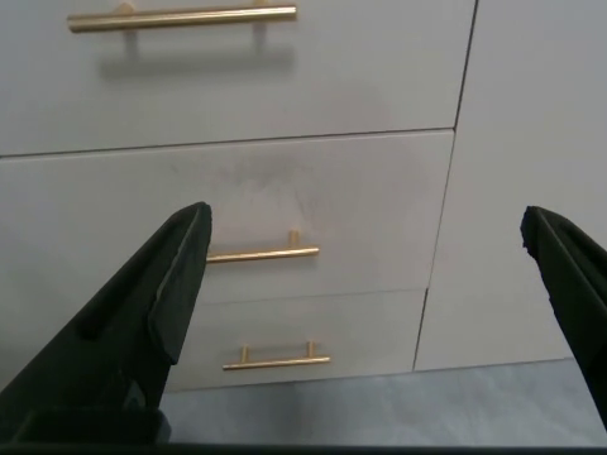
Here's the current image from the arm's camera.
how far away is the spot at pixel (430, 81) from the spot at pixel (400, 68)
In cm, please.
Roughly 2.7 centimetres
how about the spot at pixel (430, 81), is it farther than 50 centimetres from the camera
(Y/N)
N
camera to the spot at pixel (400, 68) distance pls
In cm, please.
Roughly 30.7 centimetres
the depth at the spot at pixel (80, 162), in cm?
Roughly 36.4 centimetres
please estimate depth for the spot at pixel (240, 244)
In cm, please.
Roughly 44.2 centimetres
